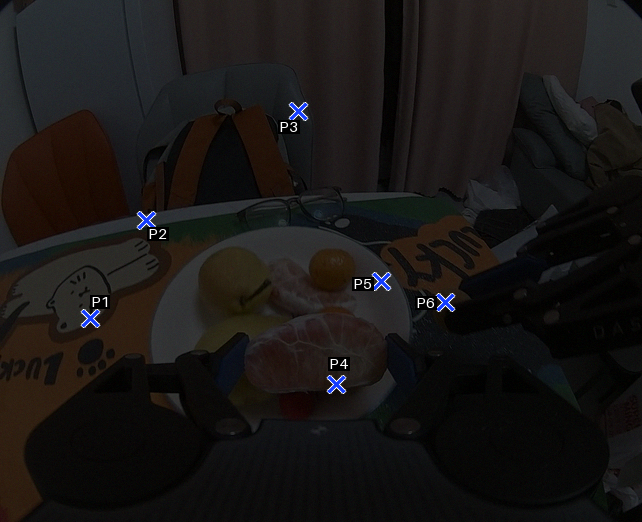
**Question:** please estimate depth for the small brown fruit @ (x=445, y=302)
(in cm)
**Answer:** 15.4 cm

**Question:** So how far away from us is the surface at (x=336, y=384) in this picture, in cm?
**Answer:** 14.3 cm

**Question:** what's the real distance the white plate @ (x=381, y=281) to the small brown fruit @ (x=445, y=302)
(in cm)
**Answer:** 9.8 cm

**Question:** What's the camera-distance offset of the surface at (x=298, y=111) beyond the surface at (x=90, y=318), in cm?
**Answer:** 35.3 cm

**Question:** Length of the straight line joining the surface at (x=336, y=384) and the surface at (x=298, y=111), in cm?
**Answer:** 63.0 cm

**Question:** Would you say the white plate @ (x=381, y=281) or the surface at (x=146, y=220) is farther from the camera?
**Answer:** the surface at (x=146, y=220)

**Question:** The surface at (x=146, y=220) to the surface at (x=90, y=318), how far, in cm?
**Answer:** 18.2 cm

